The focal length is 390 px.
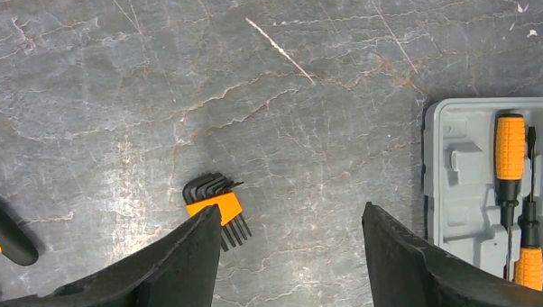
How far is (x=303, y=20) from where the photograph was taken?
11.70 inches

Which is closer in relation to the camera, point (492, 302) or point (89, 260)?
point (492, 302)

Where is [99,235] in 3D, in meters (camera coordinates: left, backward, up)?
(0.120, -0.281, -0.058)

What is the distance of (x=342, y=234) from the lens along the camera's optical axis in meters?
0.314

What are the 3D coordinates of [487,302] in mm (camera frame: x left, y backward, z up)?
(-34, -58, -23)

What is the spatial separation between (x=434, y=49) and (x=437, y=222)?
0.145 meters

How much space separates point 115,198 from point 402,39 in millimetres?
251

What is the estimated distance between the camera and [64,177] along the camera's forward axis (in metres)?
0.274

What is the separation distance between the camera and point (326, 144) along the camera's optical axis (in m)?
0.307

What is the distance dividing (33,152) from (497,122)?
357 millimetres

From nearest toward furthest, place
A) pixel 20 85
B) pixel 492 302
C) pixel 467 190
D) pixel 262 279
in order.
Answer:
pixel 492 302, pixel 20 85, pixel 262 279, pixel 467 190

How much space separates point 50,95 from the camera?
27.0 cm

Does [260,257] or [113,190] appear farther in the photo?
[260,257]

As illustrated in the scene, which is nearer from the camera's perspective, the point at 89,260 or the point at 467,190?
the point at 89,260

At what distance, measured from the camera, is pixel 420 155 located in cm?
32.2

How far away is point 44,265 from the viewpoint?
0.275 m

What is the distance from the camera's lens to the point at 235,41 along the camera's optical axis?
289mm

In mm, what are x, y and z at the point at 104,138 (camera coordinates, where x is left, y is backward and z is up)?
(115, -277, 10)

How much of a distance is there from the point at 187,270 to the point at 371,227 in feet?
0.206

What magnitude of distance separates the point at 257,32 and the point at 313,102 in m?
0.066

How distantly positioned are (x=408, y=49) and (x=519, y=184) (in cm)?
15.1

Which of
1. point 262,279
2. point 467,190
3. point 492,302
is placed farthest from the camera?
point 467,190

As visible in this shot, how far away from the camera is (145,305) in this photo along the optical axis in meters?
0.073
